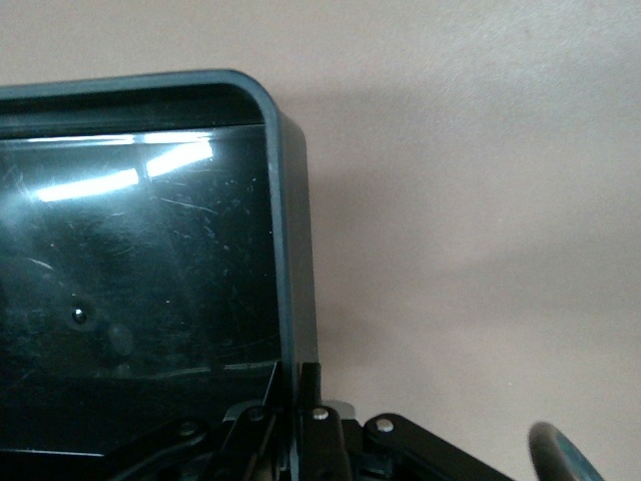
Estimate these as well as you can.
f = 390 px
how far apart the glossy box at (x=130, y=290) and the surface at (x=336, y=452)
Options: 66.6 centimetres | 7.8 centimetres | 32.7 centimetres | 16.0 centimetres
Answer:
16.0 centimetres
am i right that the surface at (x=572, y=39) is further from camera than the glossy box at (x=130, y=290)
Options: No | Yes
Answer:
No
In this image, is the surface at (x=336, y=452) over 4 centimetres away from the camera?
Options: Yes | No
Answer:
Yes
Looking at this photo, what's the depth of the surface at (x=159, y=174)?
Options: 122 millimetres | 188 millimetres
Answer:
188 millimetres
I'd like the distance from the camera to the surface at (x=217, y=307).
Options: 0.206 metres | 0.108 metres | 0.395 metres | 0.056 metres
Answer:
0.206 metres
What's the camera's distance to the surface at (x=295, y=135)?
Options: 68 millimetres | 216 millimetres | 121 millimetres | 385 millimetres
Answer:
121 millimetres
